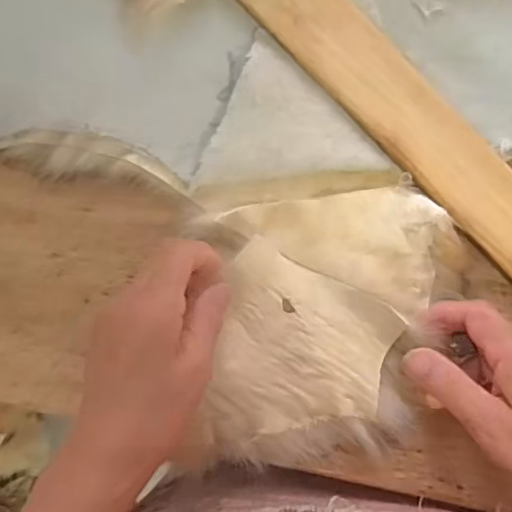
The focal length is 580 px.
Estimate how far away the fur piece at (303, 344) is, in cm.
36.9
